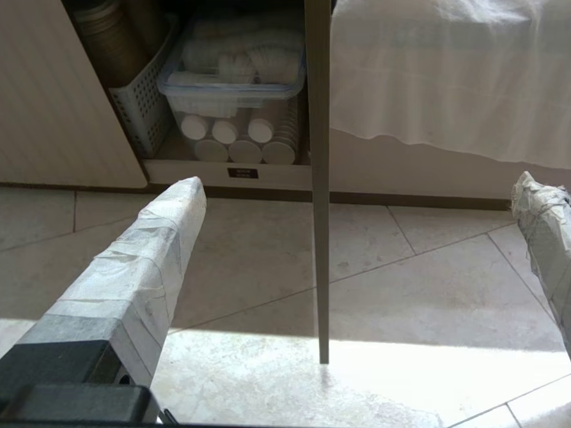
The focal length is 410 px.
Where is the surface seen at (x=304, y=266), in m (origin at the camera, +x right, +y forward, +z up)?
(0.045, 0.934, -0.119)

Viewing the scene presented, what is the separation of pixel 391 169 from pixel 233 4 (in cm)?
61.3

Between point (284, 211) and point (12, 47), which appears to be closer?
point (12, 47)

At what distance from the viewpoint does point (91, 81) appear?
82.3 cm

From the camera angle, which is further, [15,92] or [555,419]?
[15,92]

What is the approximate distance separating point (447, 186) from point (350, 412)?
548 mm

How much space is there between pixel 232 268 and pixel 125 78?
1.582 feet

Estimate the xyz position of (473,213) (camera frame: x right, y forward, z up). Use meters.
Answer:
(0.471, 0.987, 0.000)

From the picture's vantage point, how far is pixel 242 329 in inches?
33.40

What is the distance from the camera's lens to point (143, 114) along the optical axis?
0.989m

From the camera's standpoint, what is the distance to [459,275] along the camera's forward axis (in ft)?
2.901

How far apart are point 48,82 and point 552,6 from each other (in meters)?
0.915

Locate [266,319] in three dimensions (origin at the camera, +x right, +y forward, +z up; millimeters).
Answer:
(-36, 859, -218)

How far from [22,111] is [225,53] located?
437 mm

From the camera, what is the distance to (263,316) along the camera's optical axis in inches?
34.00

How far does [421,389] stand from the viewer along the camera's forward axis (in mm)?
740

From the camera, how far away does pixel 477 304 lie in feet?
2.750

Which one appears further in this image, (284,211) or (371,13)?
(284,211)

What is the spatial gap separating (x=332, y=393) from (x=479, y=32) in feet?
2.241

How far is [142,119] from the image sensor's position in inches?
39.13

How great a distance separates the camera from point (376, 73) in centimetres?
74.1
